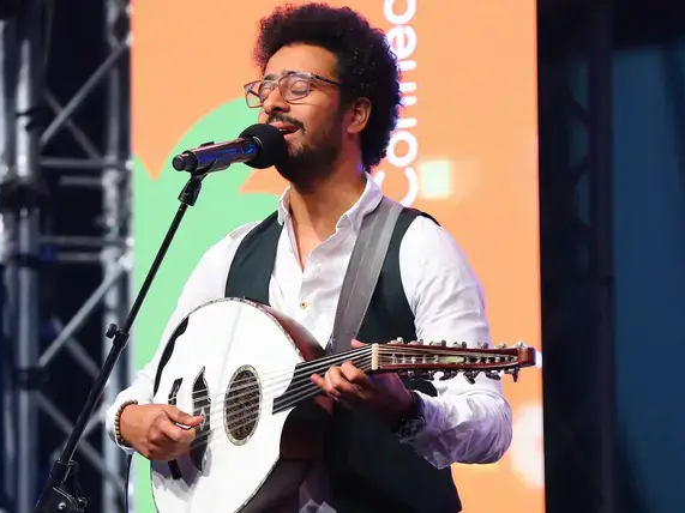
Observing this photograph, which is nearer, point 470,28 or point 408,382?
point 408,382

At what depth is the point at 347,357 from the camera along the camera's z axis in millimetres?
5117

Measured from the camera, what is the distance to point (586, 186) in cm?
1042

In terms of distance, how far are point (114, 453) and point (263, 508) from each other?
19.1ft

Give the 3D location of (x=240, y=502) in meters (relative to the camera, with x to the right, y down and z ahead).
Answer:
(-0.22, 0.54, 5.49)

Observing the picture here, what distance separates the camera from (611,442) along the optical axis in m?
9.77

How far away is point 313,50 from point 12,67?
4707mm

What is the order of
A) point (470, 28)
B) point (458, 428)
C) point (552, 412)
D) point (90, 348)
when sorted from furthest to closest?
point (90, 348) → point (552, 412) → point (470, 28) → point (458, 428)

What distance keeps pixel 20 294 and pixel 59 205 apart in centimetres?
175

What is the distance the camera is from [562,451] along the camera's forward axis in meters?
10.2

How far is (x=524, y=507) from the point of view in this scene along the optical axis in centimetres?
812

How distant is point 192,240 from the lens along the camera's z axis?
9.29 metres

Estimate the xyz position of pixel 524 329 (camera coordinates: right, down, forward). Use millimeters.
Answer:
(591, 235, 8152)

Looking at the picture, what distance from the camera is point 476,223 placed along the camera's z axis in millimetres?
8388

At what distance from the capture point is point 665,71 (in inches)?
415

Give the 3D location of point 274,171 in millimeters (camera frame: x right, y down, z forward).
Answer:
(-247, -305, 9096)

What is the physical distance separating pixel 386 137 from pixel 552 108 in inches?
151

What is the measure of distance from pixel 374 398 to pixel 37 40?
6.16 m

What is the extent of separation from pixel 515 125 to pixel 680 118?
224cm

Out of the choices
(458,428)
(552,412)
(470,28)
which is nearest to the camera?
(458,428)

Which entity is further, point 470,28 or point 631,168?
point 631,168

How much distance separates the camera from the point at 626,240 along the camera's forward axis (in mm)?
10445

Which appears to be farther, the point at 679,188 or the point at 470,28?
the point at 679,188
